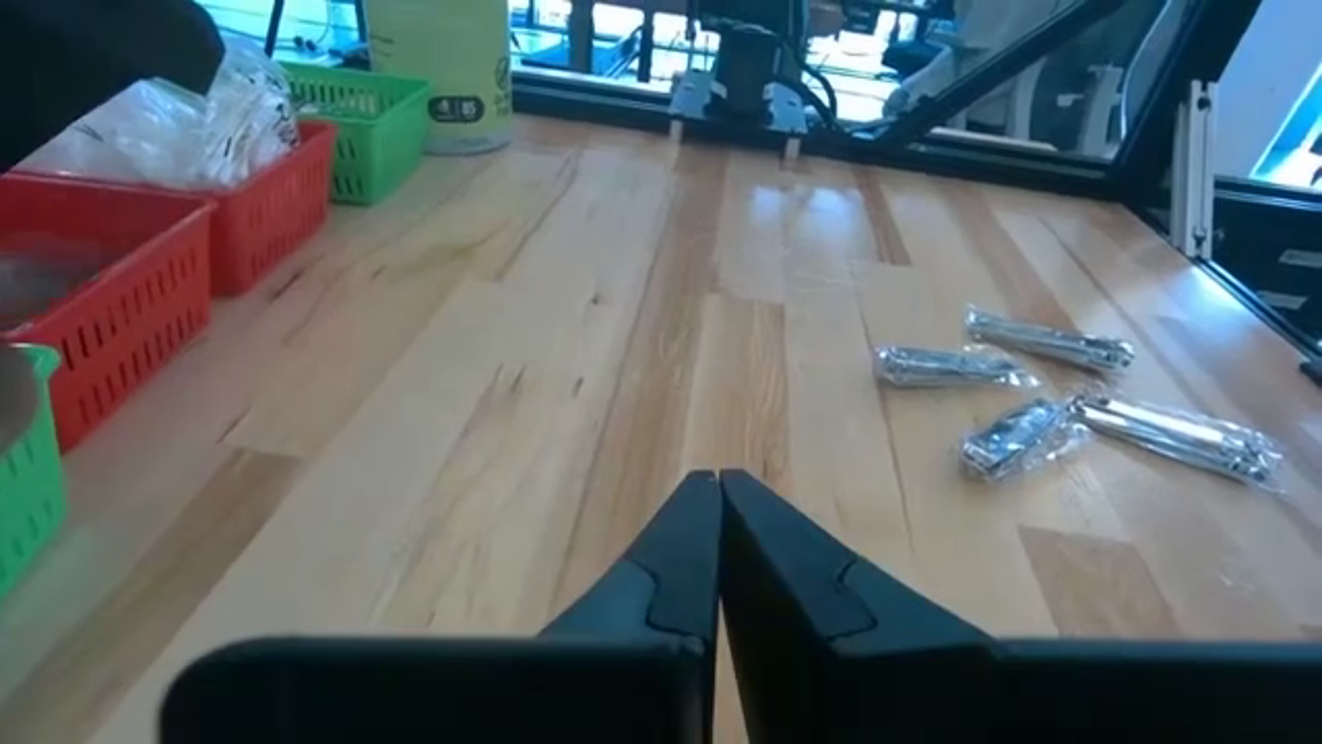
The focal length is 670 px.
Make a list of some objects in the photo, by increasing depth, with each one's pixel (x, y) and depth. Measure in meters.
red plastic basket: [124, 323]; 0.240 m
clear plastic bag: [1234, 451]; 0.296 m
clear plastic bag: [1037, 432]; 0.297 m
red plastic basket: [257, 224]; 0.316 m
clear plastic bag: [897, 366]; 0.325 m
clear plastic bag: [1097, 354]; 0.354 m
green plastic basket: [381, 120]; 0.395 m
yellow-green container: [459, 46]; 0.473 m

